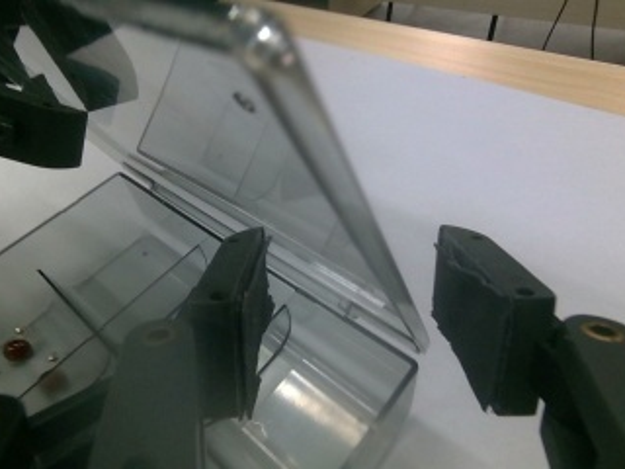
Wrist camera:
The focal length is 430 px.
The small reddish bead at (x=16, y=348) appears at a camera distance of 200mm.
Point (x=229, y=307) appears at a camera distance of 69mm.
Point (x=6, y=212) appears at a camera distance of 289mm.
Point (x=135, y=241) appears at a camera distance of 249mm.
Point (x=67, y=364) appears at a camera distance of 200mm.
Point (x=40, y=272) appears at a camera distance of 210mm.
